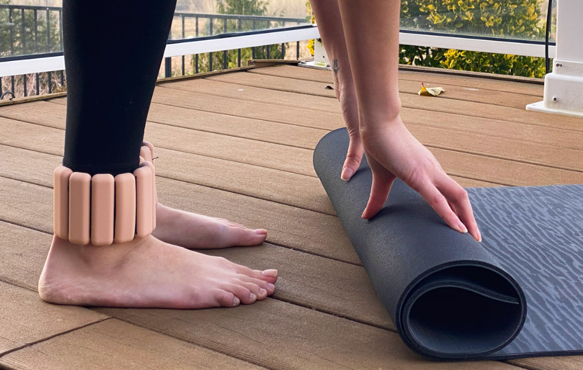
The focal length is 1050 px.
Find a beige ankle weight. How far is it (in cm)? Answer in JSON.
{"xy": [106, 203], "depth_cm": 104.5}
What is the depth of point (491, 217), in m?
1.234
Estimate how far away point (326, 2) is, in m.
1.237
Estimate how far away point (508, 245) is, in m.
1.167
